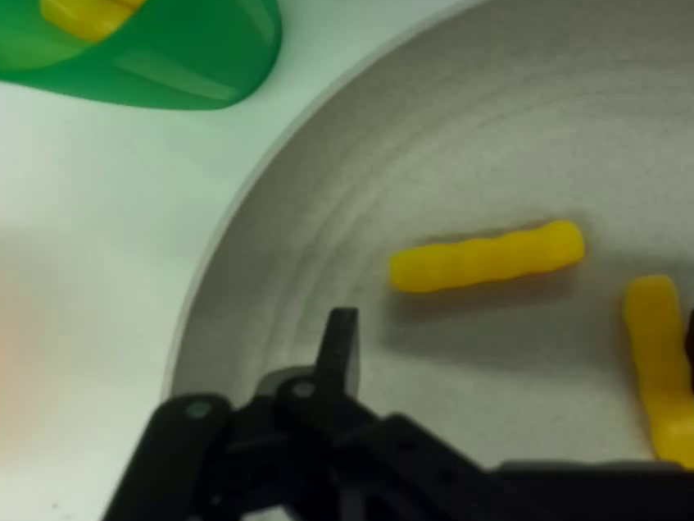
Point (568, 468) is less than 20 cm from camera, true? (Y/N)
Y

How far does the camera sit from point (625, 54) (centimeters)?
15.7 cm or so.

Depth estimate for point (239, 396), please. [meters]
Looks like 0.177 m.

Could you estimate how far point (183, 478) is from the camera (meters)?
I'd say 0.094 m.

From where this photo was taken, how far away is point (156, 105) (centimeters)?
17.0 cm or so.

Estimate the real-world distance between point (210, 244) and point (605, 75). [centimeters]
Close to 11.7 cm.

